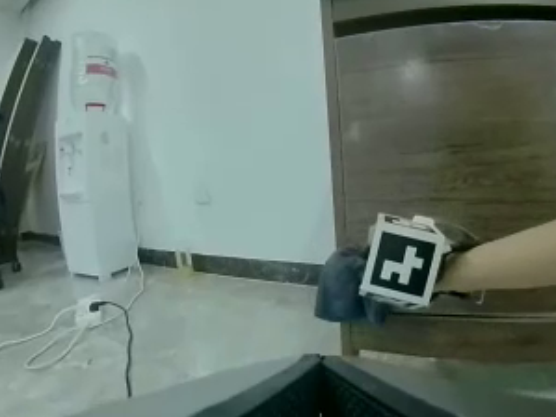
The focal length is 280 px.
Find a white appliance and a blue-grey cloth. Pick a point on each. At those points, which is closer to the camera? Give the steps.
White appliance: at (90, 129), depth ≈ 111.9 cm
Blue-grey cloth: at (337, 304), depth ≈ 40.9 cm
Compare the depths: 40.9 < 111.9
Answer: blue-grey cloth
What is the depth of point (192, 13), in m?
1.097
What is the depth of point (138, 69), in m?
1.269
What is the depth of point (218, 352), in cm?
67.6
